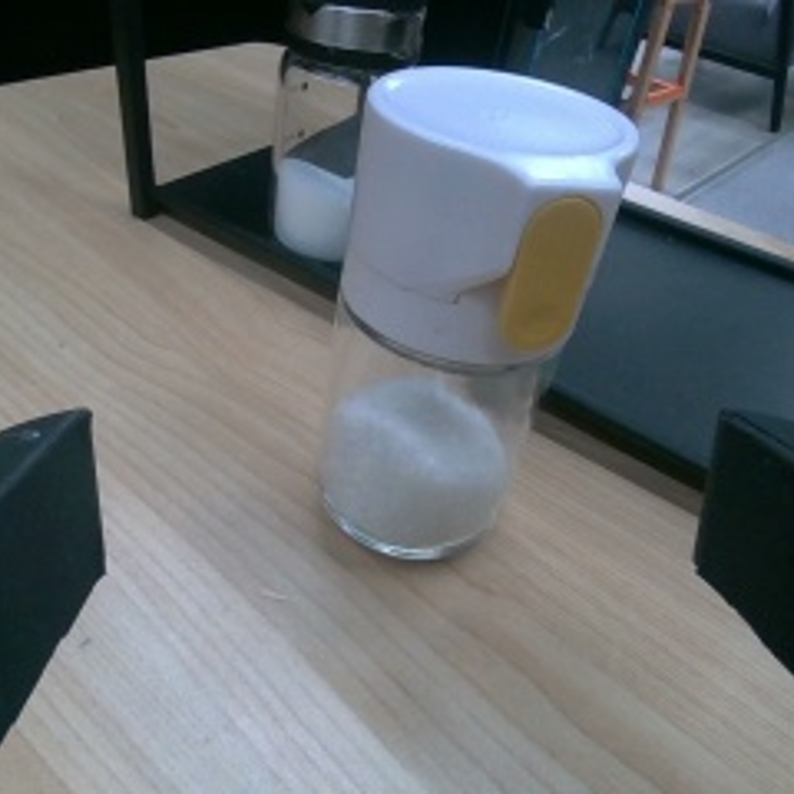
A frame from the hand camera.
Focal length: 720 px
Need the white-lidded jar located at (497, 157)'s length. Use centimeters. Roughly is fine. Write numbers in words. Answer: thirteen centimetres
Which is the far one, the white-lidded jar located at (497, 157) or the shaker jar located at (352, 41)? Answer: the shaker jar
what's the real distance the white-lidded jar located at (497, 157) to the shaker jar located at (352, 41)
Use centimeters. Roughly is fine. Write numbers in words. Answer: sixteen centimetres
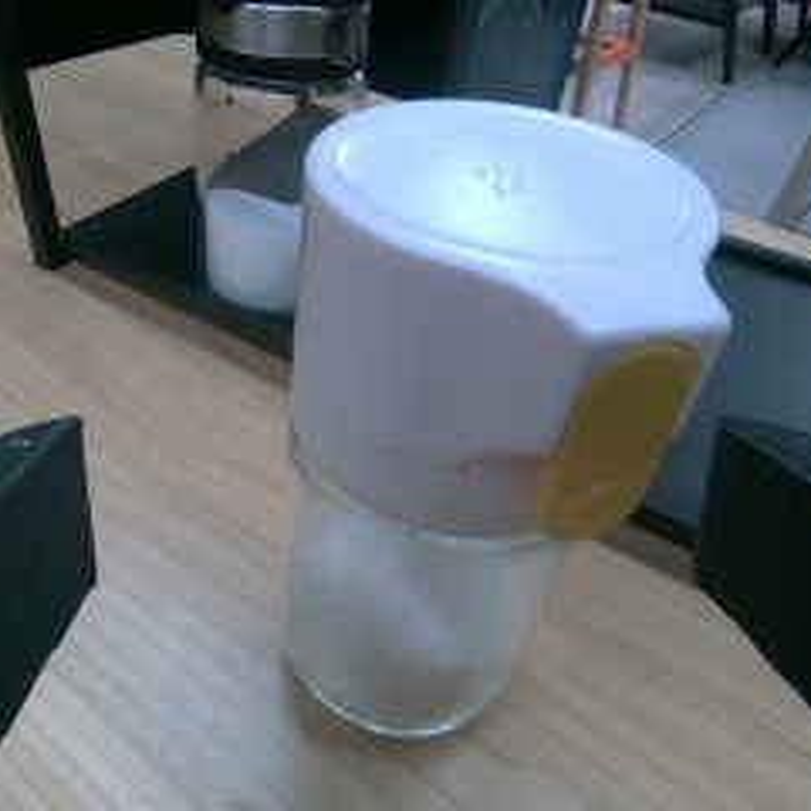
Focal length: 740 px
Which is the far one, the lid located at (511, 326) or the jar located at (282, 48)? Answer: the jar
what's the real distance the lid located at (511, 326) to the jar located at (282, 48)
Use centimeters. Roughly is fine. Write numbers in words. Answer: seventeen centimetres
